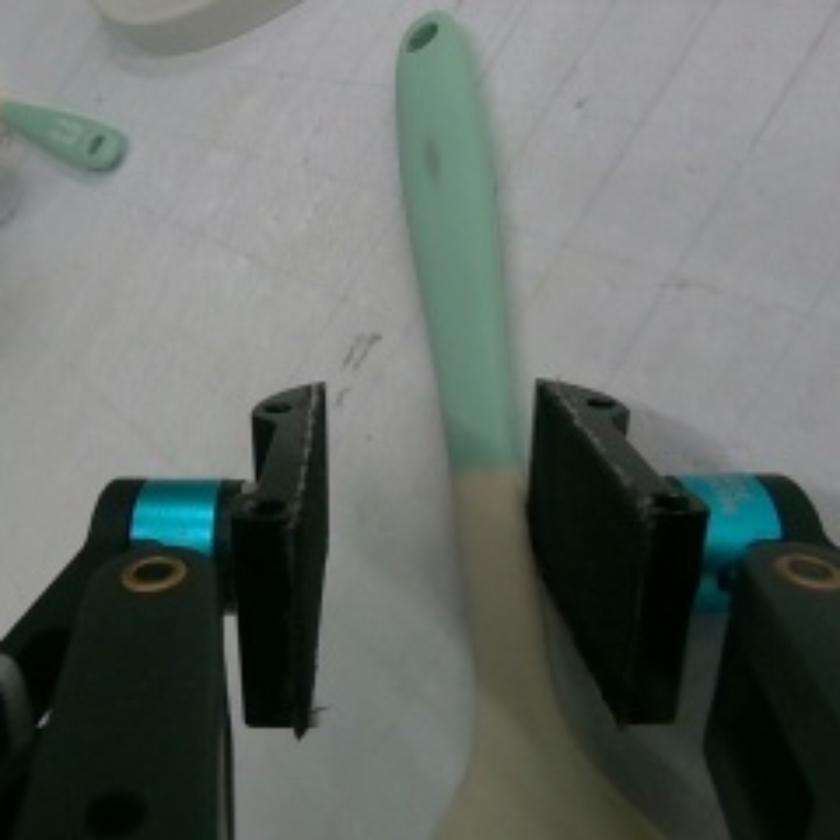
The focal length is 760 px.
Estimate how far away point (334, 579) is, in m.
0.127
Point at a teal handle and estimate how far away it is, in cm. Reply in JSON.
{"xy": [449, 183], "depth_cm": 14.1}
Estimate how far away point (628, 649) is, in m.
0.070
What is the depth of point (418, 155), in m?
0.149
